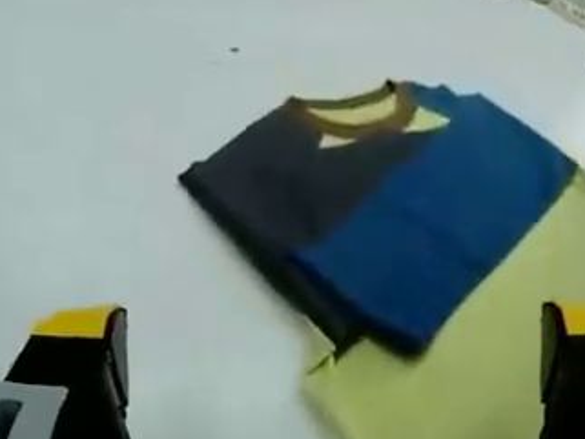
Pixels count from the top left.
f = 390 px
measured depth of the point at (321,150) = 290 millimetres
closest to lens, the folded garment @ (379,212) or the pale yellow template @ (529,372) = the pale yellow template
the white desk @ (81,117) camera distance = 281 millimetres
